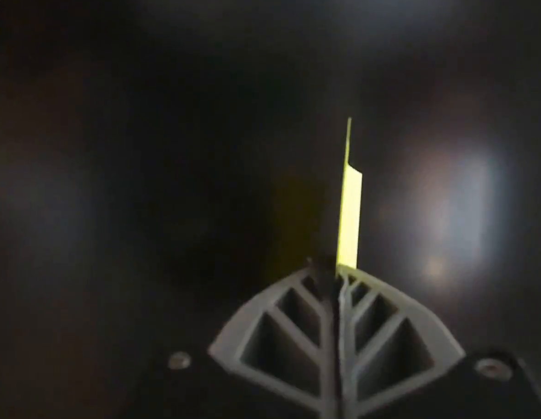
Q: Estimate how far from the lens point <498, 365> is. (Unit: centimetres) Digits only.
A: 7.0
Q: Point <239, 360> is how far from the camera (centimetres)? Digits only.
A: 7.7
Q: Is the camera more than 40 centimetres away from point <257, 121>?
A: nope
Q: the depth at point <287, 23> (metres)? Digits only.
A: 0.209
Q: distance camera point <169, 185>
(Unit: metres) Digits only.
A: 0.205
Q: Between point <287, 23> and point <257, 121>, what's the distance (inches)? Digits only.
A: 2.0
